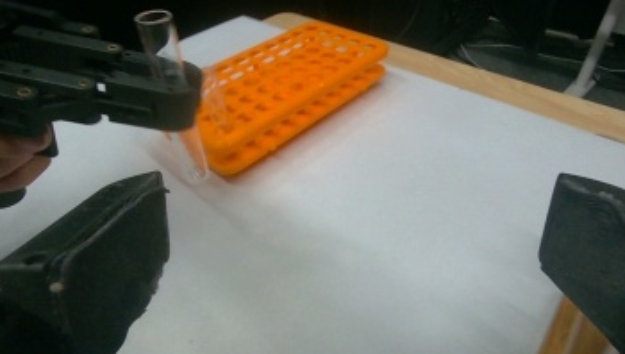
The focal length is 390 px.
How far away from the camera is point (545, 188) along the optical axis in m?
0.32

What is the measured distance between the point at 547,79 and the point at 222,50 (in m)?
1.56

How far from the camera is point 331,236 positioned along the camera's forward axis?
29.6 cm

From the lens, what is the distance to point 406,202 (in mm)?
317

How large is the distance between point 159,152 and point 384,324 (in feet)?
0.88

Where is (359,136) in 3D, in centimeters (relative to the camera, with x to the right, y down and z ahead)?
(4.7, -4.0, 38.6)

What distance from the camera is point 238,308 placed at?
257 millimetres

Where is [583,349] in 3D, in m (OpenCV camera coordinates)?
(0.143, 0.091, 0.205)

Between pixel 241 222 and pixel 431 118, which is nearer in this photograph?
pixel 241 222

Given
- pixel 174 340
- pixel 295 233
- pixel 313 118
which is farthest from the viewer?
pixel 313 118

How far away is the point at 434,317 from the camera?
0.24 m

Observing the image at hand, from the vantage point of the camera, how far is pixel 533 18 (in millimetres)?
1508

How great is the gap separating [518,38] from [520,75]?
0.16m

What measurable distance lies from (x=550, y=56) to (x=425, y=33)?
2.111 ft

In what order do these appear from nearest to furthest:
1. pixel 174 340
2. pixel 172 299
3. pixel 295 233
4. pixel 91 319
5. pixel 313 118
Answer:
pixel 91 319 < pixel 174 340 < pixel 172 299 < pixel 295 233 < pixel 313 118

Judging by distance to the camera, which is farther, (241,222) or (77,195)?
(77,195)

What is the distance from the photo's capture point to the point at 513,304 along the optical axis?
0.810 feet

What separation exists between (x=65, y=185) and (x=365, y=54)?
32.2 cm

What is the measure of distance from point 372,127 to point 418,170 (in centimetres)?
7.5

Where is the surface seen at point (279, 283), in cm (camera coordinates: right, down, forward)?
(-2.3, 7.3, 27.0)

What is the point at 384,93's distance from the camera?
441 millimetres

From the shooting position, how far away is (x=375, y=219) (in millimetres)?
306
